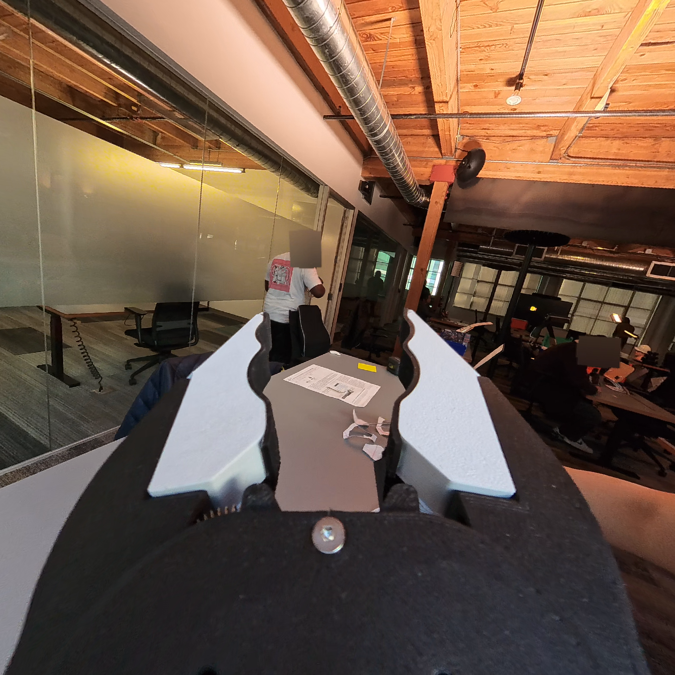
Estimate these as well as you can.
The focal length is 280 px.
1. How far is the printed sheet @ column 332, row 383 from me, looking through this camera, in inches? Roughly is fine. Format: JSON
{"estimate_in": 38}
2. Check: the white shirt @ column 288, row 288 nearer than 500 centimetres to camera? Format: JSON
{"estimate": true}
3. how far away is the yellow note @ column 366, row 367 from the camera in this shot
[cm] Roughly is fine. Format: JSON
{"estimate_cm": 122}
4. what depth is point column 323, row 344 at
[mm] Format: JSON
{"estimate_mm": 2567}
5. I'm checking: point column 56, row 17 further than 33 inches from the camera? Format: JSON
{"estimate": true}
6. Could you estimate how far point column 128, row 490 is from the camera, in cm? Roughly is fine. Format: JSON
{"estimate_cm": 6}
